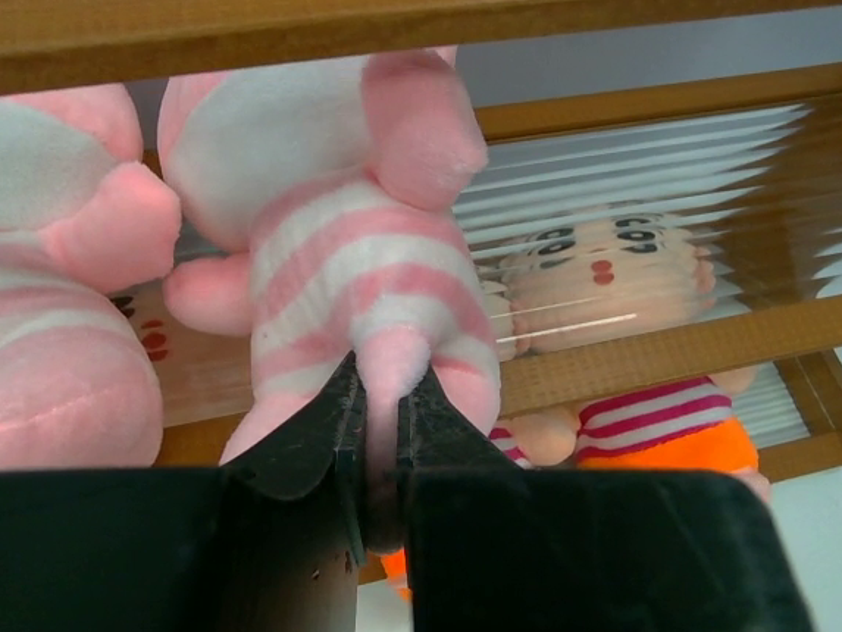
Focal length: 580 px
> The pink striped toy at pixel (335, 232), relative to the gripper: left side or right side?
My answer: left.
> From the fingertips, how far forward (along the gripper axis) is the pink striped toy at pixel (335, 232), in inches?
That'd be 0.7in.
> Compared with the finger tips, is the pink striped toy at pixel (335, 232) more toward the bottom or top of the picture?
The pink striped toy at pixel (335, 232) is closer to the top edge than the finger tips.
